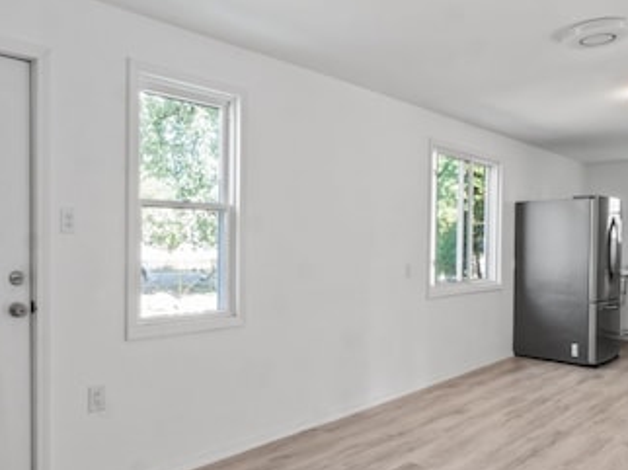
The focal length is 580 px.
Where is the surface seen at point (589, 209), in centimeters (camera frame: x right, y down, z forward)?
(274, -24, 600)

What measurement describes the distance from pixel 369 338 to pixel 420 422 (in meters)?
0.72

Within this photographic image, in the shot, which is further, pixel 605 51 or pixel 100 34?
pixel 605 51

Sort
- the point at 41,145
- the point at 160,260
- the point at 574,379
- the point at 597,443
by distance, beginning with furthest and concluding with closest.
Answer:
the point at 574,379 → the point at 597,443 → the point at 160,260 → the point at 41,145

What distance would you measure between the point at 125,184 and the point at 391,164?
243 cm

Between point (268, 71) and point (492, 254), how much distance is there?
363 cm

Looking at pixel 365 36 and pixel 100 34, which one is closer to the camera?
pixel 100 34

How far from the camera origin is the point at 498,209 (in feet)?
20.7

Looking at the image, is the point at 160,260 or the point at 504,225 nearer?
the point at 160,260

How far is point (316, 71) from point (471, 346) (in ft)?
10.6

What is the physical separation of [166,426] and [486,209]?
14.3 ft

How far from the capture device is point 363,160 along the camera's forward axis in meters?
4.44

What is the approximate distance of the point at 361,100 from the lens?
175 inches

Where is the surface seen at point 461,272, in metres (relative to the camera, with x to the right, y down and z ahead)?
(1.44, 0.38, 5.84)

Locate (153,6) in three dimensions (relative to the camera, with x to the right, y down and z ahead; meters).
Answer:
(-0.81, -1.13, 2.89)

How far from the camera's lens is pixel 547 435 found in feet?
12.8

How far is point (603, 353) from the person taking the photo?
6119 mm

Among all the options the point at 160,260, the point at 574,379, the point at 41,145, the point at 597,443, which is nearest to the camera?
the point at 41,145

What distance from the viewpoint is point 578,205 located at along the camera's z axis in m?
6.07

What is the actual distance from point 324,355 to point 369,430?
0.58 metres

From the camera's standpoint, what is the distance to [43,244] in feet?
8.37

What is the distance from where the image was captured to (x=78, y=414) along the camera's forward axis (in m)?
2.68

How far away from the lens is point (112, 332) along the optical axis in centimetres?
283
